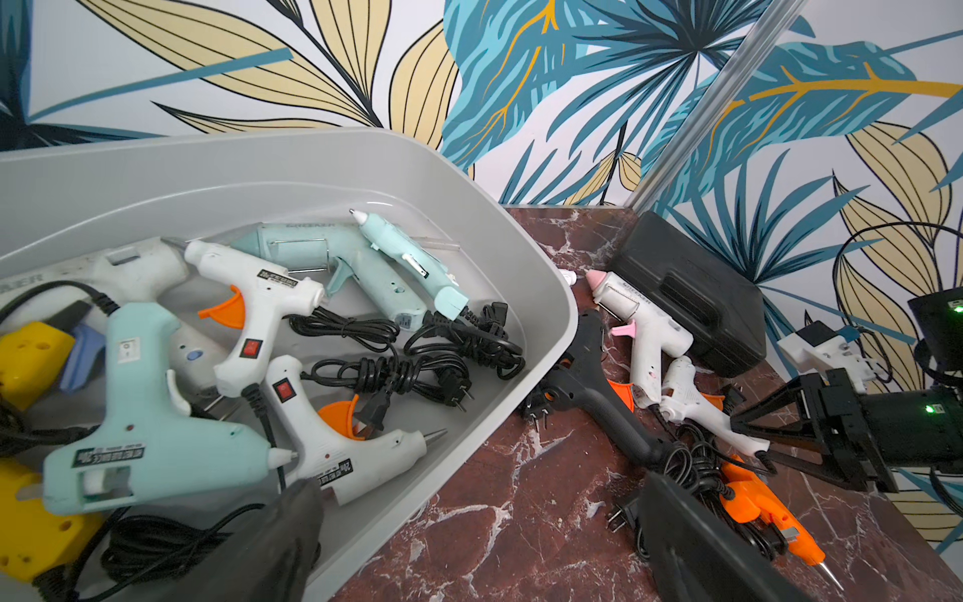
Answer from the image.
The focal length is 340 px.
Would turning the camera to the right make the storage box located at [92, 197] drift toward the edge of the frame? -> Yes.
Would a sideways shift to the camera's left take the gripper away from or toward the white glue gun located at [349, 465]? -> Toward.
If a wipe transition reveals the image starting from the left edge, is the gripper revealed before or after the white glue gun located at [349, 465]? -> After.
